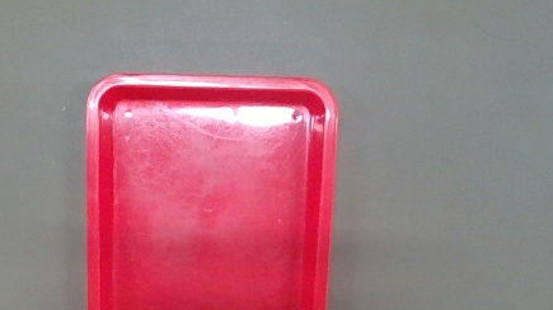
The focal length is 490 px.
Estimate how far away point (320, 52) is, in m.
0.53
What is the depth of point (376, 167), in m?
0.55
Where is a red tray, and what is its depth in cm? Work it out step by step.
Pixel: (211, 169)
Edge pixels: (88, 224), (329, 229)
Size in pixels = √((329 - 88)² + (229 - 224)²) = 241 px
Actual size ≈ 26.1 cm
Depth = focal length · actual size / size in pixels = 490 · 26.1 / 241 = 53.1 cm
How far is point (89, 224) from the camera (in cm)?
53.4
